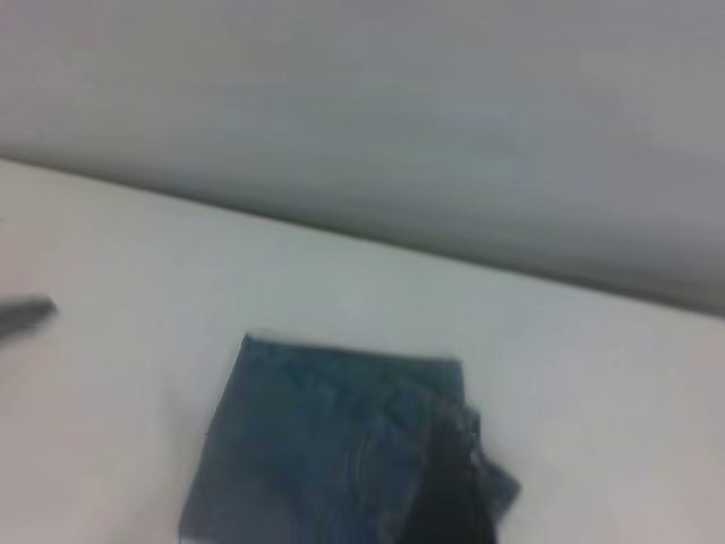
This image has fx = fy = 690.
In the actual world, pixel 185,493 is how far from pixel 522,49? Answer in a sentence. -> The straight-line distance between pixel 185,493 and pixel 522,49 is 488 millimeters.
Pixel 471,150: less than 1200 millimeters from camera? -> yes
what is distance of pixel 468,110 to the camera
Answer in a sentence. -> The depth of pixel 468,110 is 623 millimeters.
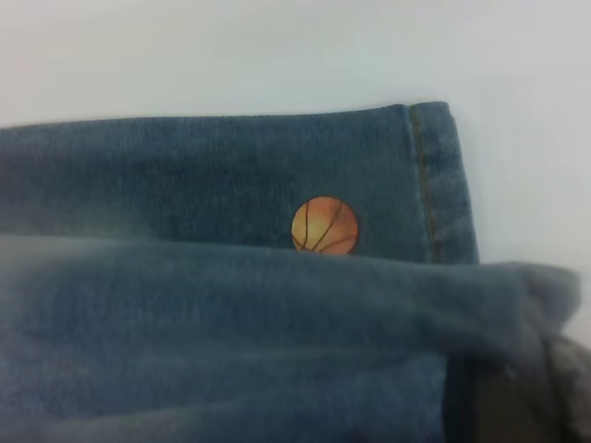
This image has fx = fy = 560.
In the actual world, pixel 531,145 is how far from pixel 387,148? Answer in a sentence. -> The straight-line distance between pixel 531,145 and pixel 387,148 is 59 millimeters.
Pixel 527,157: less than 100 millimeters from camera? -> no
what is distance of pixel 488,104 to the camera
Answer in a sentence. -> The depth of pixel 488,104 is 242 millimeters.
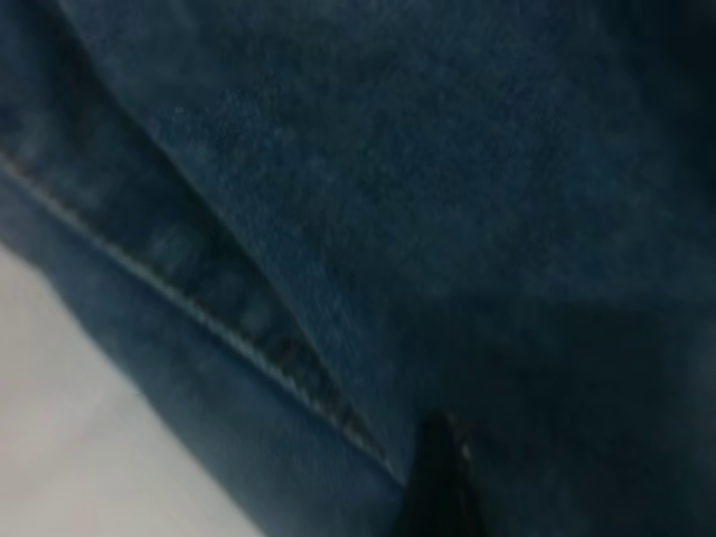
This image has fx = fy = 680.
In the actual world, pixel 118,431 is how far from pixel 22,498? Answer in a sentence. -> The straight-line distance between pixel 118,431 and pixel 22,498 is 29 millimeters.
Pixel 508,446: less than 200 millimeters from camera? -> yes
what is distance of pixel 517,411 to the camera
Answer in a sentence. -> The depth of pixel 517,411 is 114 millimeters.
